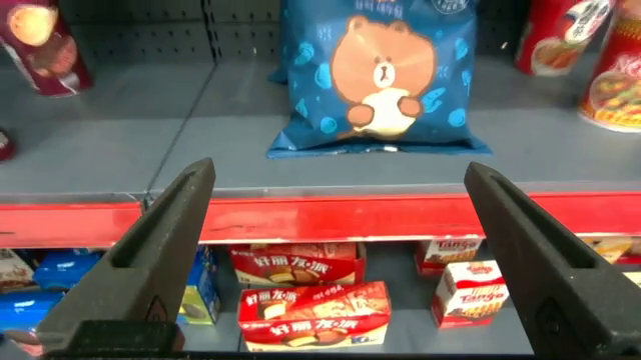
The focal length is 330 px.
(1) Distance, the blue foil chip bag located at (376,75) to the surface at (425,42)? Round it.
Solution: Close to 6 centimeters.
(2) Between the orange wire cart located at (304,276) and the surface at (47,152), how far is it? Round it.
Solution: There isn't an orange wire cart in this view.
